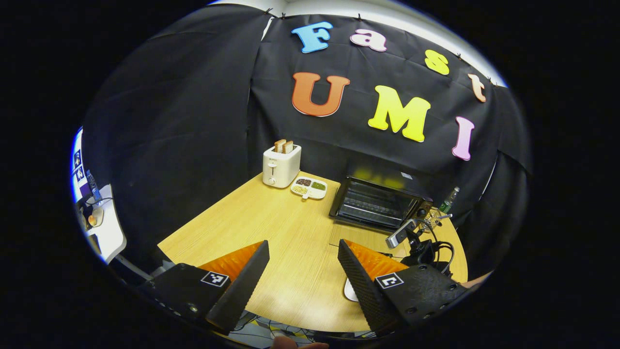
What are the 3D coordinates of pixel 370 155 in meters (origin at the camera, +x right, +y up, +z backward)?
(0.321, 0.135, -0.754)

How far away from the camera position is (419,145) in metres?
0.657

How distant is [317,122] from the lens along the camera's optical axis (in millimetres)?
761

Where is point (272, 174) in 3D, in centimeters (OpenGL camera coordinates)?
(-14.2, 1.5, -60.6)

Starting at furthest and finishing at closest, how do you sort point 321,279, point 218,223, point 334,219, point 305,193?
point 305,193, point 334,219, point 218,223, point 321,279

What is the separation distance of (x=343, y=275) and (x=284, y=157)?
19.06 inches

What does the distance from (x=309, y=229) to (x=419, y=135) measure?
76.0cm

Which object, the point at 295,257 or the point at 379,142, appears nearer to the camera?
the point at 295,257

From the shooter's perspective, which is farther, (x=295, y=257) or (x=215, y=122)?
(x=215, y=122)

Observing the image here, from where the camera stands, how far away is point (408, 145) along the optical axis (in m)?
0.677

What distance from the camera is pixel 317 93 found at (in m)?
0.703

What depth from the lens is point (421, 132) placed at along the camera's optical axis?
25.09 inches

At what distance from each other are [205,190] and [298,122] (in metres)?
0.677

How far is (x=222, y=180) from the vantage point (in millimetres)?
813

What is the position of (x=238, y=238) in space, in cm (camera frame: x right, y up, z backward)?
(-19.6, -18.9, -36.9)

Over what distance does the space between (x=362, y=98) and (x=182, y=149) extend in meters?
0.926

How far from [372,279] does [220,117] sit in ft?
2.808

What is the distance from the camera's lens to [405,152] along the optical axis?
0.695 m

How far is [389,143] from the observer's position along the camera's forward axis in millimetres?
704

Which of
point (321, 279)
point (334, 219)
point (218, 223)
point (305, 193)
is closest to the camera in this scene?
point (321, 279)

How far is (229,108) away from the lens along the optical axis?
0.650 m

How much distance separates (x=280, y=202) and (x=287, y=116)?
1.736 ft
